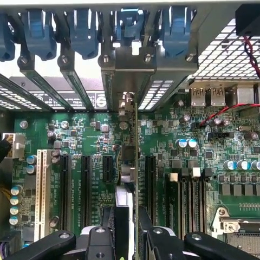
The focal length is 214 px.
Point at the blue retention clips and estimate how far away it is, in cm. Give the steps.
Position in the image: (86, 33)
Opposite edges: (70, 35), (97, 32)
Size in the image = √((97 − 70)² + (35 − 32)²) = 27 px
Physical size ≈ 1.2 cm
Distance from the camera = focal length × physical size / size in the image = 214 × 1.2 / 27 = 9.5 cm
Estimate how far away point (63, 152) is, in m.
0.211
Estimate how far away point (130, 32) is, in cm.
9.8
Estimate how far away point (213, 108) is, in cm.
20.8
